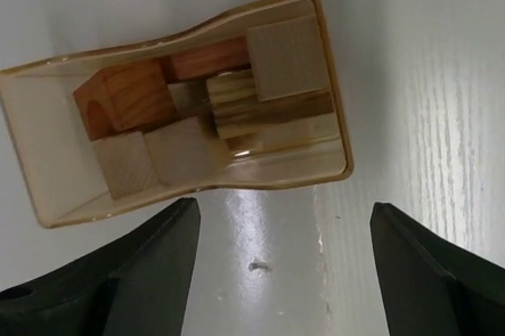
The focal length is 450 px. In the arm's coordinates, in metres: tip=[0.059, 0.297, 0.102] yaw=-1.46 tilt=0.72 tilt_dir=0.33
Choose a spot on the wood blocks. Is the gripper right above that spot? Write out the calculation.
Wood blocks: at (182, 152)
Going straight down, the gripper lands at: (302, 182)
Error right in the image ≈ -0.060 m
Error up in the image ≈ 0.010 m
Image right, in the arm's axes = (cos(yaw), sin(yaw)) = (cos(-1.46), sin(-1.46)) = (0.111, -0.994)
Image up, in the arm's axes = (-sin(yaw), cos(yaw)) = (0.994, 0.111)
Move = error right × image right + error up × image up = -0.060 × (0.111, -0.994) + 0.010 × (0.994, 0.111) = (0.003, 0.061) m
Target = tip + move = (0.059, 0.297) + (0.003, 0.061) = (0.062, 0.358) m
Length of the move = √(0.003² + 0.061²) = 0.061 m
Lined up (within 0.02 m)? 0.061 ≥ 0.02, so no
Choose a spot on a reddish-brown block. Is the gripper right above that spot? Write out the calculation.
Reddish-brown block: at (123, 97)
Going straight down, the gripper lands at: (302, 182)
Error right in the image ≈ -0.082 m
Error up in the image ≈ 0.036 m
Image right, in the arm's axes = (cos(yaw), sin(yaw)) = (cos(-1.46), sin(-1.46)) = (0.111, -0.994)
Image up, in the arm's axes = (-sin(yaw), cos(yaw)) = (0.994, 0.111)
Move = error right × image right + error up × image up = -0.082 × (0.111, -0.994) + 0.036 × (0.994, 0.111) = (0.027, 0.086) m
Target = tip + move = (0.059, 0.297) + (0.027, 0.086) = (0.086, 0.383) m
Length of the move = √(0.027² + 0.086²) = 0.090 m
Lined up (within 0.02 m)? 0.090 ≥ 0.02, so no
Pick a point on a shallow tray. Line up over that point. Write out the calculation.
Shallow tray: at (23, 137)
Going straight down, the gripper lands at: (302, 182)
Error right in the image ≈ -0.136 m
Error up in the image ≈ 0.017 m
Image right, in the arm's axes = (cos(yaw), sin(yaw)) = (cos(-1.46), sin(-1.46)) = (0.111, -0.994)
Image up, in the arm's axes = (-sin(yaw), cos(yaw)) = (0.994, 0.111)
Move = error right × image right + error up × image up = -0.136 × (0.111, -0.994) + 0.017 × (0.994, 0.111) = (0.002, 0.137) m
Target = tip + move = (0.059, 0.297) + (0.002, 0.137) = (0.061, 0.434) m
Length of the move = √(0.002² + 0.137²) = 0.137 m
Already lined up (within 0.02 m)? 0.137 ≥ 0.02, so no
